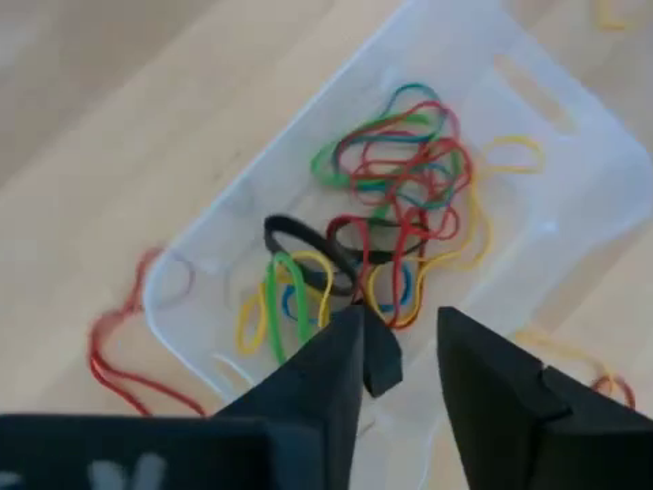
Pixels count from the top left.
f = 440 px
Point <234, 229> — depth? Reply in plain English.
About 0.258 m from the camera.

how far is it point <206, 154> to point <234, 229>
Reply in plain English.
It comes to 0.047 m.

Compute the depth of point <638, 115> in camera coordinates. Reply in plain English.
About 0.282 m.

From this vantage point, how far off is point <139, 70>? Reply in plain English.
About 0.260 m.

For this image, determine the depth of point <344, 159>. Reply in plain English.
Roughly 0.264 m.

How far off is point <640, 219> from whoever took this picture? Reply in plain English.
Approximately 0.277 m.

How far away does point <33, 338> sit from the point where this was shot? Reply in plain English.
It's 0.246 m away.

